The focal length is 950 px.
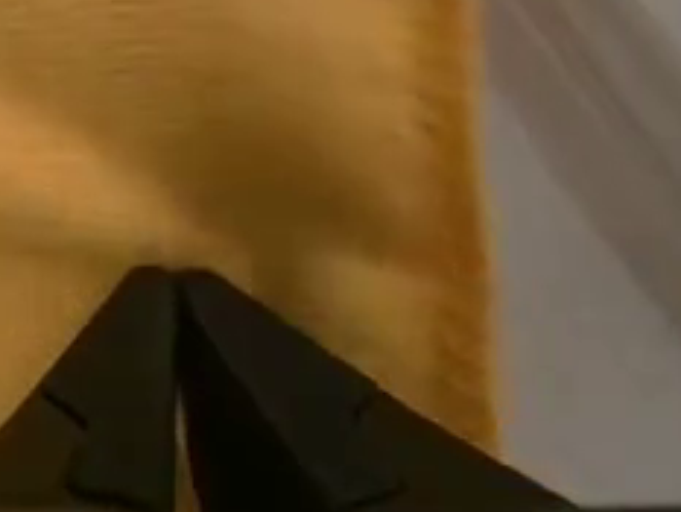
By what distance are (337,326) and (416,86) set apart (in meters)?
0.03

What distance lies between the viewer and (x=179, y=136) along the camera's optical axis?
0.11 meters

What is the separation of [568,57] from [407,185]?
0.076 ft

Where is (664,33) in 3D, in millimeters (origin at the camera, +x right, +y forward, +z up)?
(35, 115, 25)

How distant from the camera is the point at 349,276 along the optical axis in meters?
0.11

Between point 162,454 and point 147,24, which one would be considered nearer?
point 162,454

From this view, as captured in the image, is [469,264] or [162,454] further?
[469,264]

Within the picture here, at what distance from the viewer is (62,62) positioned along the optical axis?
4.13 inches

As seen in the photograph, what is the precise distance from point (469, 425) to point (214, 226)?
0.04 meters

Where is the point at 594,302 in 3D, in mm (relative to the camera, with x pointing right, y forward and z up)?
(27, 117, -5)

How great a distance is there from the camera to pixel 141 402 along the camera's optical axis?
0.07m

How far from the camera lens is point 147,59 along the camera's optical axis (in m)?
0.11

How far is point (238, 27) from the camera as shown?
107mm

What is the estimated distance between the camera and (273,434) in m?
0.07

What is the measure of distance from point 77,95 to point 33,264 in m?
0.02

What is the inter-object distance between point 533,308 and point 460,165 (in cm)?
1.8

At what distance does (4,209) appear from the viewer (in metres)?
0.10

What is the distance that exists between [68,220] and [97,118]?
0.040 ft

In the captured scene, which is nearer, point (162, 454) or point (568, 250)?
point (162, 454)

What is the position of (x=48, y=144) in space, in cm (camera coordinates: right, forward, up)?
(-3.3, 10.5, 1.3)

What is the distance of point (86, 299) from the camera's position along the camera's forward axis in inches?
4.24
